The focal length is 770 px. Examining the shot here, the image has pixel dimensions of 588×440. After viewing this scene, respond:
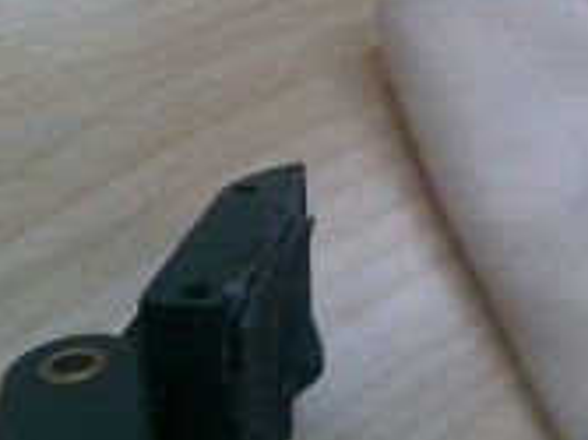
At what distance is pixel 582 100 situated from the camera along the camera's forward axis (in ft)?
0.450

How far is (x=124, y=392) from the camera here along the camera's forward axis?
0.216 feet

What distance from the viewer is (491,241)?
12.6 cm

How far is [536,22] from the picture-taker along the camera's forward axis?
145mm

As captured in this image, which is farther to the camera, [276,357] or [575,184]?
[575,184]

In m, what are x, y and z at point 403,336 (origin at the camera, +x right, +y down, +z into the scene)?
(0.018, 0.018, 0.120)

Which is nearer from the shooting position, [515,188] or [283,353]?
[283,353]

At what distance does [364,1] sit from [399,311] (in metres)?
0.069

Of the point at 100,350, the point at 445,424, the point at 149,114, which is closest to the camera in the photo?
the point at 100,350

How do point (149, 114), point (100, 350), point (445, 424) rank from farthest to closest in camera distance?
point (149, 114) > point (445, 424) > point (100, 350)

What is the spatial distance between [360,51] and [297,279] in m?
0.073

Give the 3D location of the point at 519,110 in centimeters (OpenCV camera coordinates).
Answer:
(4.2, -2.0, 13.7)

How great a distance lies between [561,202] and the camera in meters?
0.129

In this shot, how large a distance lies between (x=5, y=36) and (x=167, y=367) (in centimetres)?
9.1

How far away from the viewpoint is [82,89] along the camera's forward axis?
13.8 centimetres

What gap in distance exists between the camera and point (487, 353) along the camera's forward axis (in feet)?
0.396

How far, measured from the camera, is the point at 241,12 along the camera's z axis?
0.497 ft

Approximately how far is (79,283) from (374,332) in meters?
0.045

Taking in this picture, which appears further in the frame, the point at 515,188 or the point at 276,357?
the point at 515,188

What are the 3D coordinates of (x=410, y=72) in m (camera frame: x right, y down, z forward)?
(0.022, -0.027, 0.139)

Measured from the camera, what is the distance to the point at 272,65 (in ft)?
0.479
